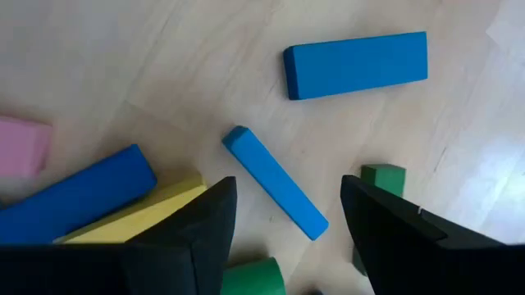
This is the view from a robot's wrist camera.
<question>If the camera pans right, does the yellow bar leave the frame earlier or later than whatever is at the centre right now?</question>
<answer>Earlier.</answer>
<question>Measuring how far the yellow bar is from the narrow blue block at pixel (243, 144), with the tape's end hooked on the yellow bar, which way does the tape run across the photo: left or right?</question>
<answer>Right.</answer>
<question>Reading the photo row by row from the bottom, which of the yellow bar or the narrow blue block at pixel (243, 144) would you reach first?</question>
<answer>The yellow bar.</answer>
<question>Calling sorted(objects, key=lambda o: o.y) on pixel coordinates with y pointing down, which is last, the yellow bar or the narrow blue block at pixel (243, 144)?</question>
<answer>The yellow bar.</answer>
